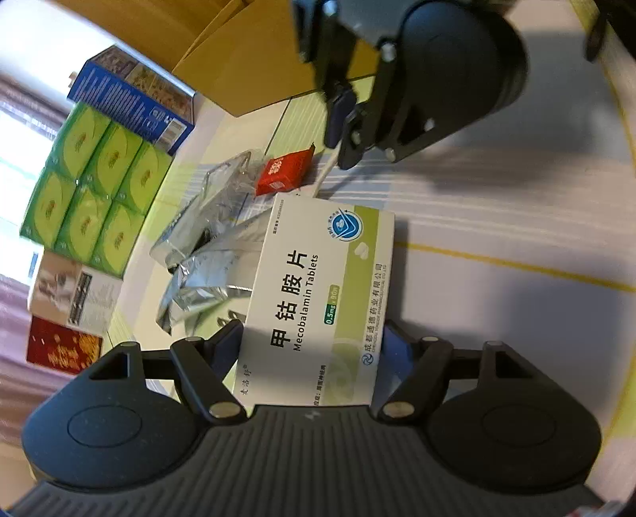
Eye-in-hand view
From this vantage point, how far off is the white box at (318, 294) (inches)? roughly 5.5 inches
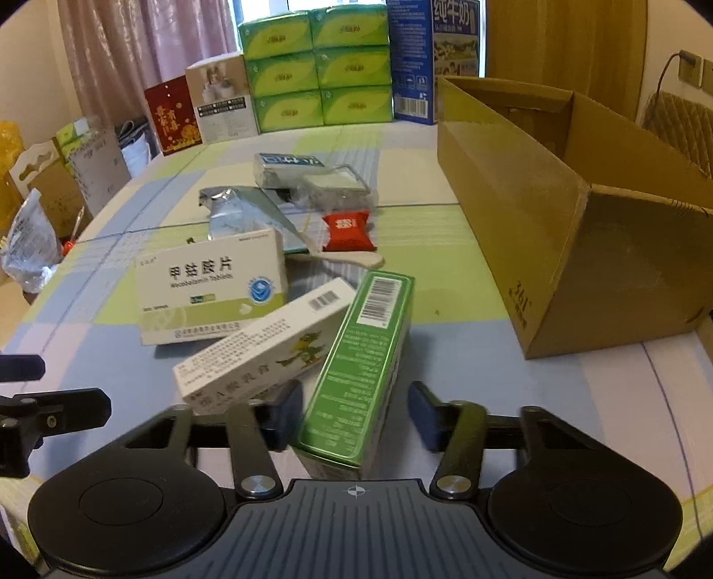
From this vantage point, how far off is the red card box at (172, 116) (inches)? roughly 20.8 inches
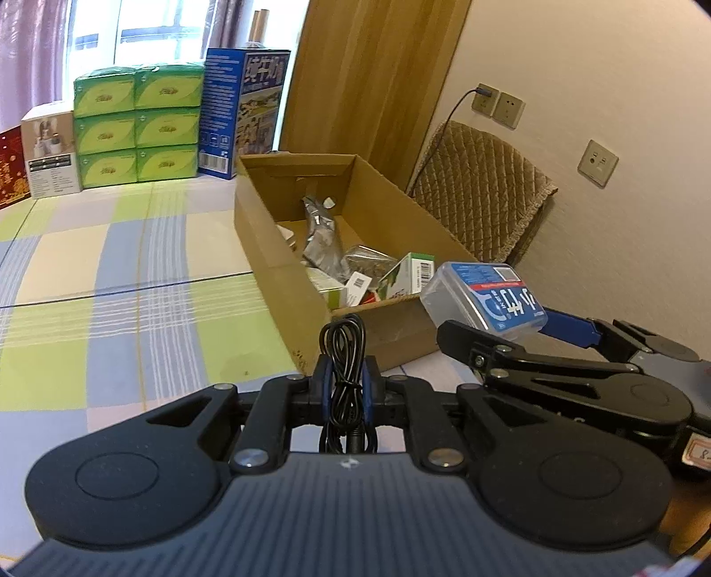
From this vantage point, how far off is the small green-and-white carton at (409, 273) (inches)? roughly 14.1 inches
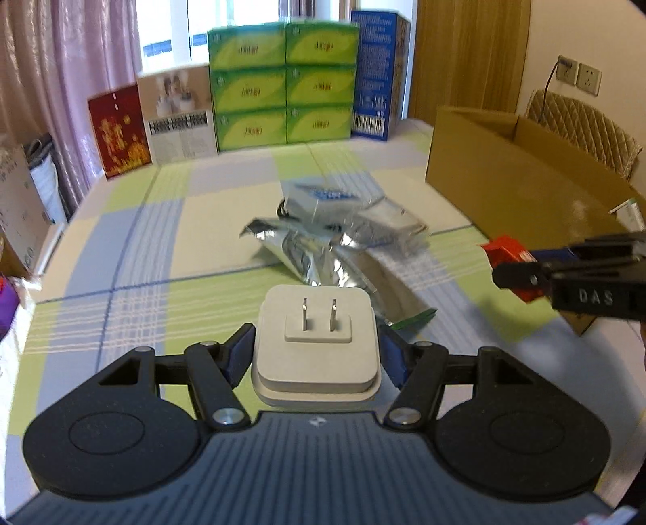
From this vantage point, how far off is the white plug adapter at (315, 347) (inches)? roughly 4.7 inches
